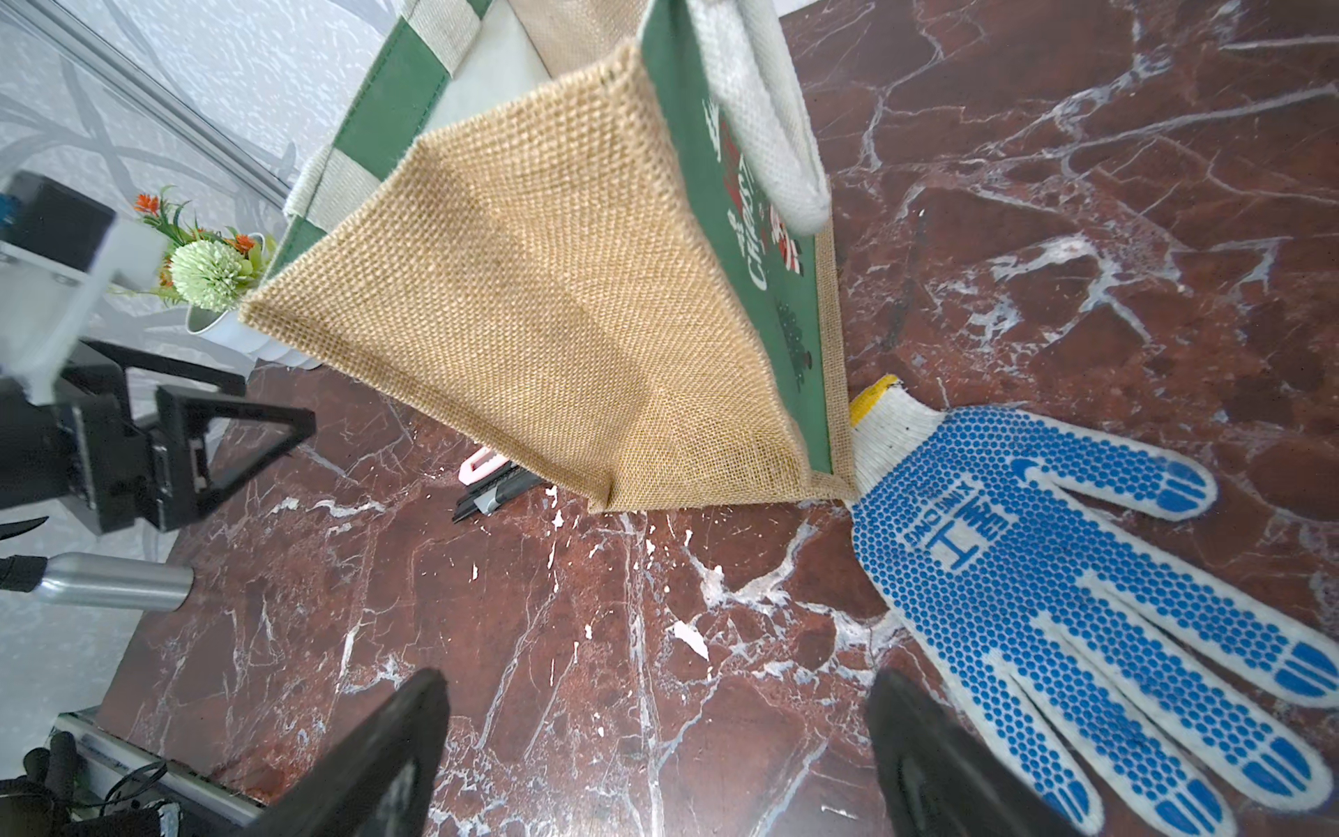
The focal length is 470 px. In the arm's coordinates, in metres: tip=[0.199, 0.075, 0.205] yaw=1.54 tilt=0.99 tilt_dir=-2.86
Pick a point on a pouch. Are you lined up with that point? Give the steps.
Pouch: at (565, 303)
Where the gripper would land if it went straight down: (809, 678)
Gap right in the image ≈ -0.059 m
Gap up in the image ≈ 0.138 m
Image right, in the arm's axes = (cos(yaw), sin(yaw)) = (cos(1.54), sin(1.54)) = (0.031, 1.000)
Image up, in the arm's axes = (-sin(yaw), cos(yaw)) = (-1.000, 0.031)
Move = gap right × image right + gap up × image up = -0.059 × (0.031, 1.000) + 0.138 × (-1.000, 0.031) = (-0.140, -0.055) m
Goal = tip + move = (0.199, 0.075) + (-0.140, -0.055) = (0.059, 0.020) m
Distance to move = √((-0.140)² + (-0.055)²) = 0.150 m
Lined up (within 0.02 m)? 0.150 ≥ 0.02, so no
